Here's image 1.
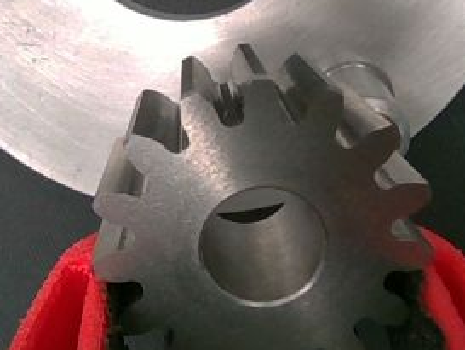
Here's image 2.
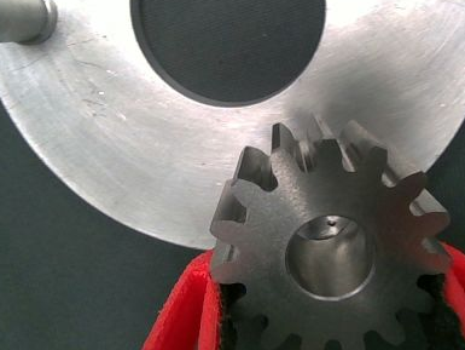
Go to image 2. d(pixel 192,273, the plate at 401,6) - 82 millimetres
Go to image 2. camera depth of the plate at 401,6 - 112 millimetres
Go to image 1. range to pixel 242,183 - 77 millimetres
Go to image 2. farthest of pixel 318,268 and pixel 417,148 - Pixel 417,148
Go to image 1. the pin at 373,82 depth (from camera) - 126 millimetres
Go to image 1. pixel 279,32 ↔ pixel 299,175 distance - 62 millimetres
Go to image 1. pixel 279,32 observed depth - 132 millimetres
